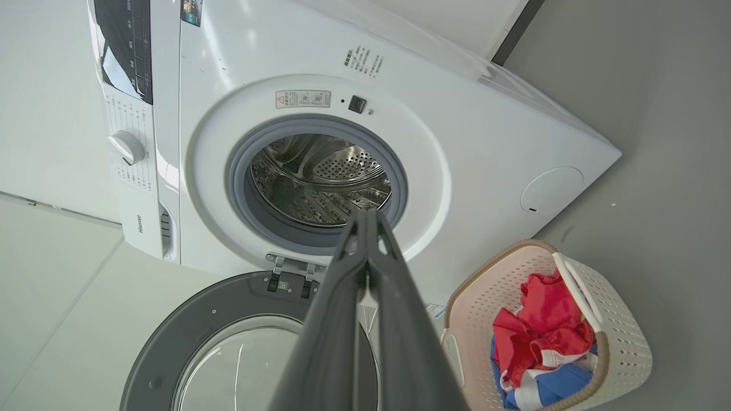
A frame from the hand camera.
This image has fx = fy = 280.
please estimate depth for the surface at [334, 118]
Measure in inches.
17.5 inches
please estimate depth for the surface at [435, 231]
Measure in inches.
23.1 inches
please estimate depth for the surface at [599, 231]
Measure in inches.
20.0 inches
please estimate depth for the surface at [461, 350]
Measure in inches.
22.6 inches
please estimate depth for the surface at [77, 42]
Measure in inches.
34.2 inches
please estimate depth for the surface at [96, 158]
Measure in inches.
45.4 inches
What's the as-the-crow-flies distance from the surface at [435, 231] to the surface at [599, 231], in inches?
11.7 inches
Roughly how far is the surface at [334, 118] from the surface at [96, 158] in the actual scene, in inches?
50.8 inches
